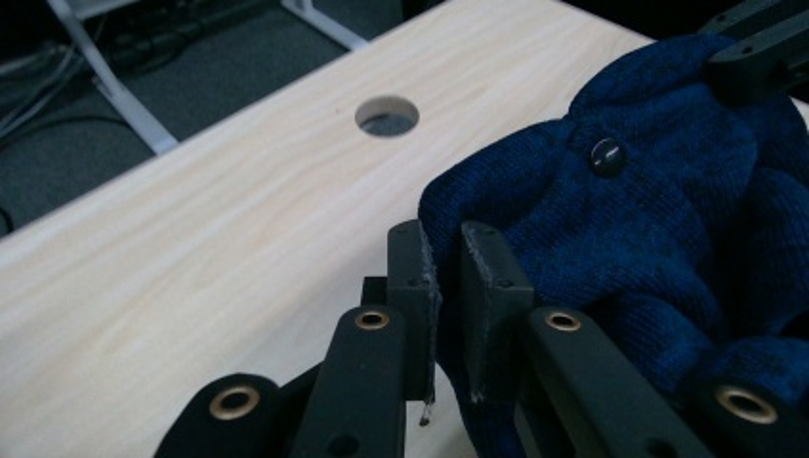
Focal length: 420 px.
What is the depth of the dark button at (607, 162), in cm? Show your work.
True span: about 1.1 cm
Edges: (607, 138), (607, 176)
Apparent span = 176 - 138 = 38 px
Depth = focal length * true span / apparent span = 420 * 1.1 / 38 = 12.2 cm
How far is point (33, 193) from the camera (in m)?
1.157
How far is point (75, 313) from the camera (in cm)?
22.9
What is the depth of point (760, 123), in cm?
14.8
